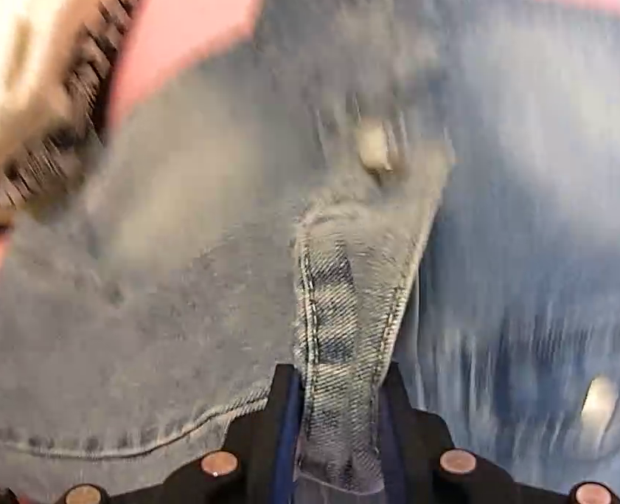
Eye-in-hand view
Which sits closer to the camera, the jeans located at column 341, row 326 or the surface at column 156, row 280, in this frame?
the jeans located at column 341, row 326
closer to camera: the surface at column 158, row 184 or the surface at column 495, row 188?
the surface at column 495, row 188
Looking at this photo, what's the depth of the surface at column 158, row 224?
about 24 cm
Please determine whether the surface at column 575, row 244 is closer to the camera than the surface at column 218, row 7. Return a boolean.
true
If I'm looking through this camera, how far away is the surface at column 148, row 85?
about 33 cm
